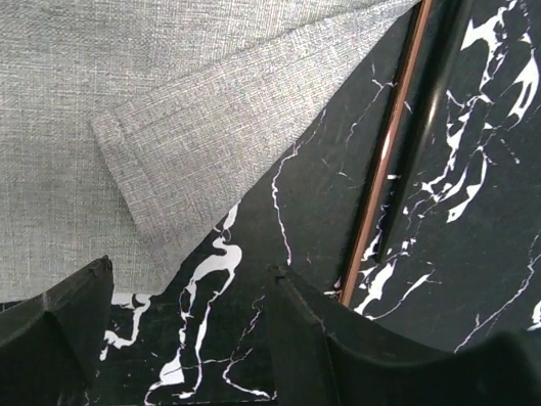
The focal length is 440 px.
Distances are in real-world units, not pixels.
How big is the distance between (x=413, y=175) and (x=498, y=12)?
2.74 inches

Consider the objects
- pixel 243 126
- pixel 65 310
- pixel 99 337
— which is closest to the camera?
pixel 65 310

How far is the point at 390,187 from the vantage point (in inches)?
8.33

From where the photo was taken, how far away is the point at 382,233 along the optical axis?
0.737ft

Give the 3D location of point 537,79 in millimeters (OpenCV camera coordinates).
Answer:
(113, -53, 207)

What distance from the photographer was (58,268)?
17.9 centimetres

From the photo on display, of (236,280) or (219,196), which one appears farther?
(236,280)

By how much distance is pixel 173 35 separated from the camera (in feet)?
0.489

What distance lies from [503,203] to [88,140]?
0.659 feet

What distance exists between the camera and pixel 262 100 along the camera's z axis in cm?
16.9

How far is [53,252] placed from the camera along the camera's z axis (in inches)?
6.86

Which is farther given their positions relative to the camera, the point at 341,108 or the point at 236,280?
the point at 236,280

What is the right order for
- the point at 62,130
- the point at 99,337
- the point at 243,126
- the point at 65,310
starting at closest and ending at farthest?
the point at 65,310, the point at 99,337, the point at 62,130, the point at 243,126

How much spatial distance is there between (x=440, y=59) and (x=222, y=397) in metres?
0.202

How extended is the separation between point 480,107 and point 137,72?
0.146 metres

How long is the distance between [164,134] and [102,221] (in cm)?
4.5

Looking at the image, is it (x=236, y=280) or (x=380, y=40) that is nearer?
(x=380, y=40)

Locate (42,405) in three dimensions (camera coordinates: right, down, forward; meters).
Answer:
(-0.045, 0.040, 0.080)

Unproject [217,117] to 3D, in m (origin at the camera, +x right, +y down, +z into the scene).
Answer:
(-0.020, -0.032, 0.167)

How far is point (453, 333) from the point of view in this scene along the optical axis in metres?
0.280

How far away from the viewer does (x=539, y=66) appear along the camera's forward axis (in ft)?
0.671

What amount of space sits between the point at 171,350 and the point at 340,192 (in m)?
0.115

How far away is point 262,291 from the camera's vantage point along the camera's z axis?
219 millimetres
